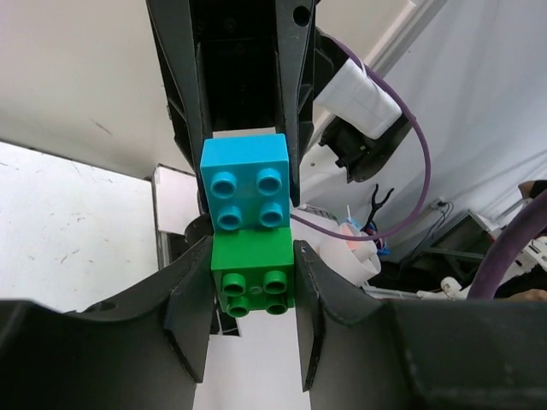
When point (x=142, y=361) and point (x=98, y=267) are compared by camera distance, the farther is point (x=98, y=267).
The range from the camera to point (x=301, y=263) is 11.2 cm.
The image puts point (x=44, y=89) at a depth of 59.0 cm.
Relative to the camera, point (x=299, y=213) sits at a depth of 96.3 cm.
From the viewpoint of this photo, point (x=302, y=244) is 13.3 cm away.
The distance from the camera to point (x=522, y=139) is 129.7 cm.
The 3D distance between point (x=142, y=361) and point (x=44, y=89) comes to 69.1 cm.
